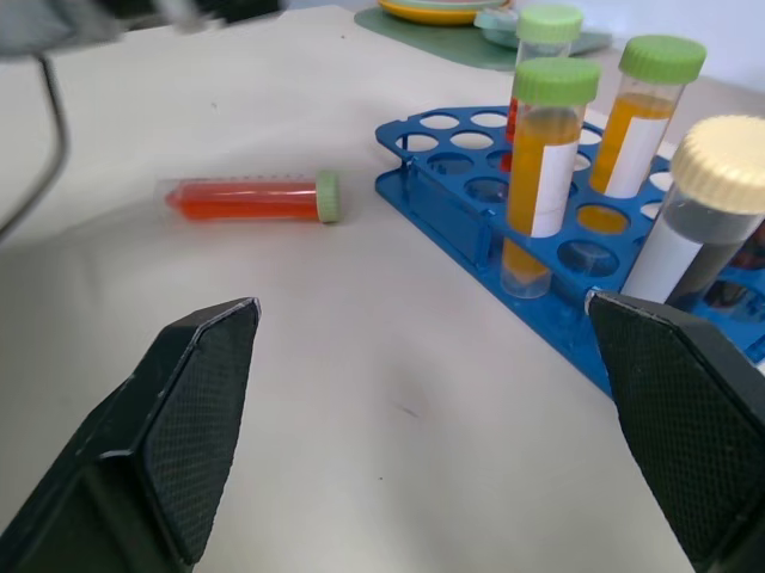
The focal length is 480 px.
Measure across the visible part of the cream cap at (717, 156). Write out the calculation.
Actual size ≈ 2.8 cm
Edge pixels: (717, 117), (717, 209)
Apparent size = 209 − 117 = 92 px
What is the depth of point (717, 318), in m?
0.190
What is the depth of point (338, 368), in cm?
22.0
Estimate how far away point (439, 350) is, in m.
0.229
